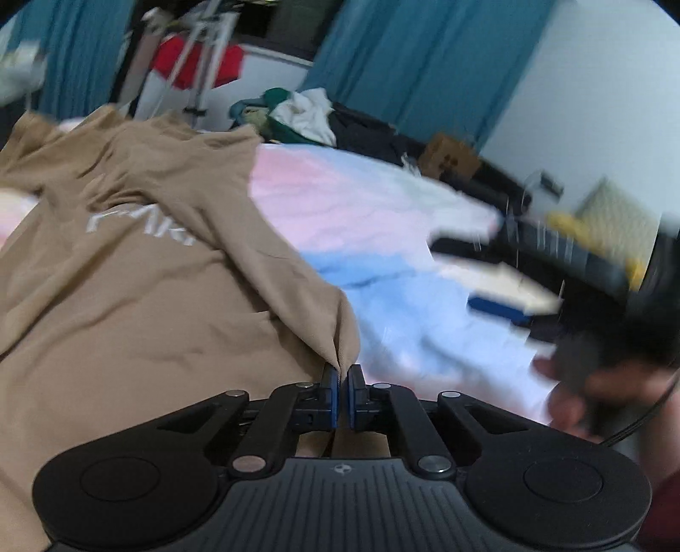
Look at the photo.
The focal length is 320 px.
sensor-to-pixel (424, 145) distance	68 in.
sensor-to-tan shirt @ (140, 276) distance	9 in.
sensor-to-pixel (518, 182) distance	64 in.
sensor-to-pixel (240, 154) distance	17 in.
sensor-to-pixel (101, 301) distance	8 in.
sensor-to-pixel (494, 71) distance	59 in.
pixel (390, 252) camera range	18 in.
